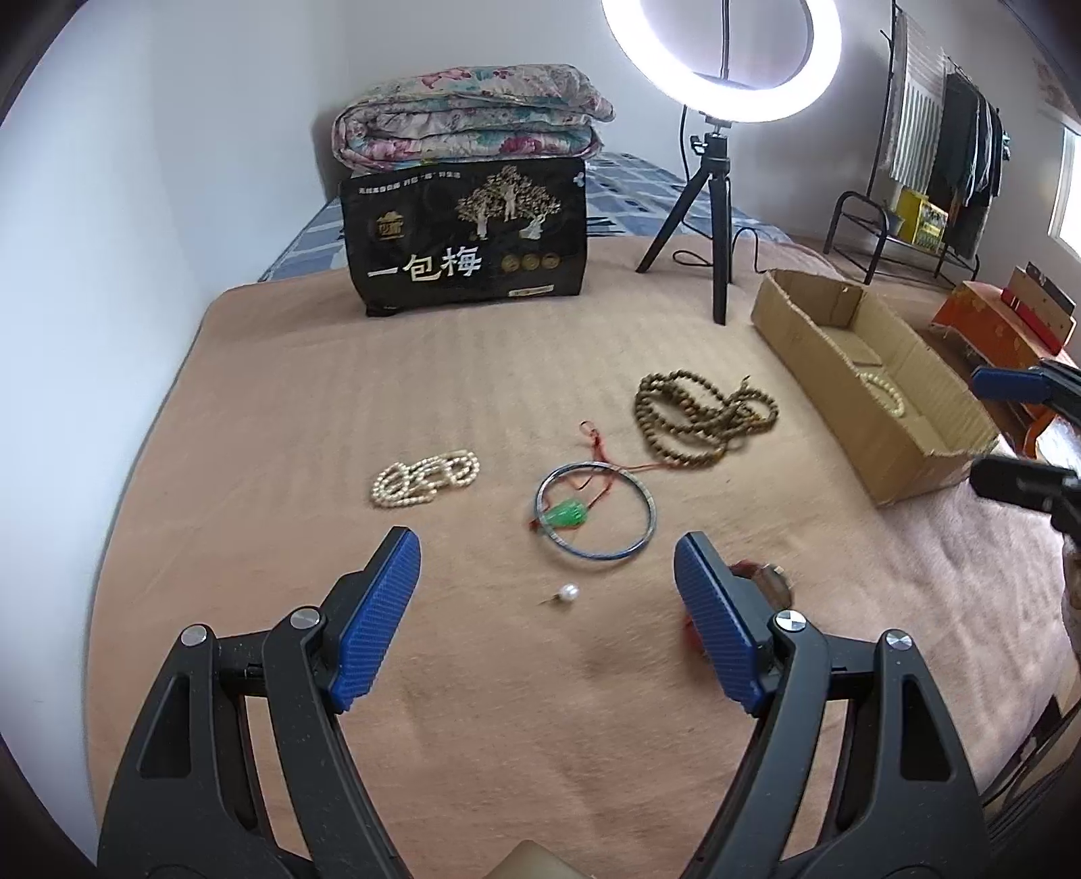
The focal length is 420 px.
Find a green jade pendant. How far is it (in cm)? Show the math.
Pixel: (568, 514)
Opposite edges: (543, 515), (588, 512)
Size in pixels = √((588 − 543)² + (515 − 512)²) = 45 px
Real size ≈ 2.7 cm
Depth = focal length × real size / size in pixels = 420 × 2.7 / 45 = 25.2 cm
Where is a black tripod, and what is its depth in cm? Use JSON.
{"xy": [715, 169], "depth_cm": 34.6}
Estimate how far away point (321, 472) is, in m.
0.26
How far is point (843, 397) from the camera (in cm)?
26.4
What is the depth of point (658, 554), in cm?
22.0
